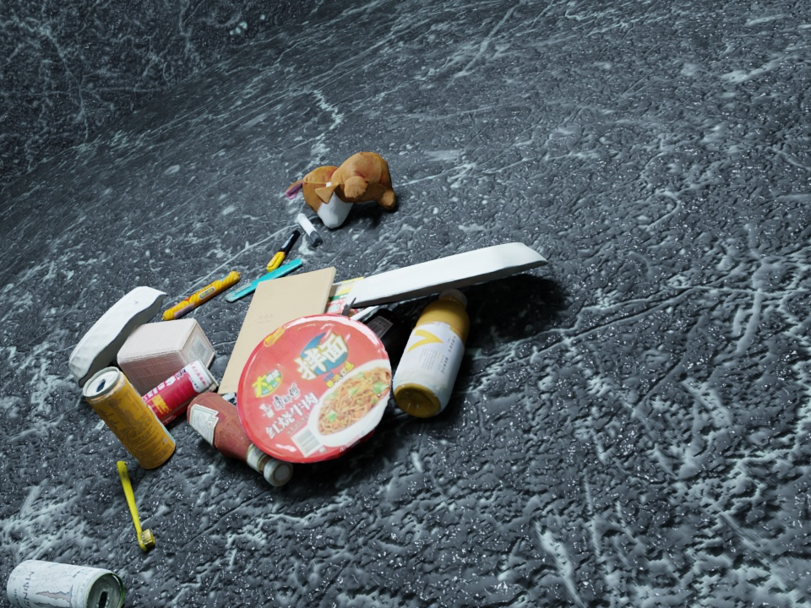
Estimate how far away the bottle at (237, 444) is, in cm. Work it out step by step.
Edge pixels: (194, 398), (285, 484)
Physical size ≈ 15.8 cm
Apparent size = √((285 - 194)² + (484 - 398)²) = 125 px
Focal length ≈ 780 px
Distance from the camera = focal length × physical size / apparent size = 780 × 15.8 / 125 = 98.6 cm
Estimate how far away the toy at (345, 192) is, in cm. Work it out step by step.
Edge pixels: (286, 197), (387, 163)
Physical size ≈ 18.9 cm
Apparent size = √((387 - 286)² + (197 - 163)²) = 107 px
Distance from the camera = focal length × physical size / apparent size = 780 × 18.9 / 107 = 137.8 cm
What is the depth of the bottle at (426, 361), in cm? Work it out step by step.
Edge pixels: (454, 289), (412, 416)
Physical size ≈ 16.2 cm
Apparent size = √((454 - 412)² + (416 - 289)²) = 134 px
Distance from the camera = focal length × physical size / apparent size = 780 × 16.2 / 134 = 94.3 cm
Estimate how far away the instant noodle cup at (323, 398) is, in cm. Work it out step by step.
Edge pixels: (236, 391), (390, 390)
Physical size ≈ 18.6 cm
Apparent size = √((390 - 236)² + (391 - 390)²) = 154 px
Distance from the camera = focal length × physical size / apparent size = 780 × 18.6 / 154 = 94.2 cm
